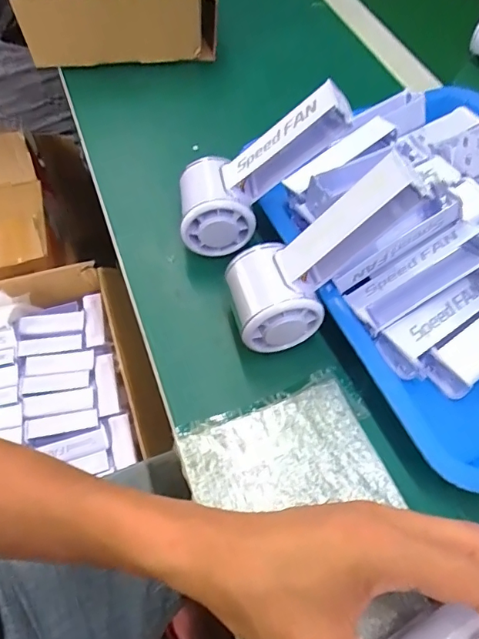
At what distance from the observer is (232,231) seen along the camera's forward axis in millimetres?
382

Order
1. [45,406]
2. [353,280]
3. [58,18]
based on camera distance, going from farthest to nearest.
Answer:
[45,406] > [58,18] > [353,280]

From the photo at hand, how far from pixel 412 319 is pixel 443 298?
0.106ft

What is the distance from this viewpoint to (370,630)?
0.265 m

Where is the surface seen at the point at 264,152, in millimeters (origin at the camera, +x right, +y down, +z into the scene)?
(18, -121, 355)

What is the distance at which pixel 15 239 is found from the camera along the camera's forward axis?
3.054ft

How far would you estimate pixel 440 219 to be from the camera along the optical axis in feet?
1.106

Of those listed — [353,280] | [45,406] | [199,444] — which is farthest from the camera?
[45,406]

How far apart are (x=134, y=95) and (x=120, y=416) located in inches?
16.98

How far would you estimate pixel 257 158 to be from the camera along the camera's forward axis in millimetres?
358

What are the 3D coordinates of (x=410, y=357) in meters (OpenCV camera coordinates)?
(0.117, 0.026, 0.332)

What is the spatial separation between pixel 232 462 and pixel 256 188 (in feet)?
0.663

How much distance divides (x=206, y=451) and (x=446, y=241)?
0.711 feet

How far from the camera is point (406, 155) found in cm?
40.5

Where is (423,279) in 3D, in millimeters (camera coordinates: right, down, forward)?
(135, -29, 357)

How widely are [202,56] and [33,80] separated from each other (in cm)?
50.1

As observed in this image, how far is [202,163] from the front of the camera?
0.381m

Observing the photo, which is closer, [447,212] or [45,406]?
[447,212]

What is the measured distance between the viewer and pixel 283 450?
0.316 meters

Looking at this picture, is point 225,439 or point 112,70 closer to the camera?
point 225,439

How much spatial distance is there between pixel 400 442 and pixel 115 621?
0.326m

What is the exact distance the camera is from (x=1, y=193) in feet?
3.313

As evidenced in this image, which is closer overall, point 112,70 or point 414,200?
point 414,200
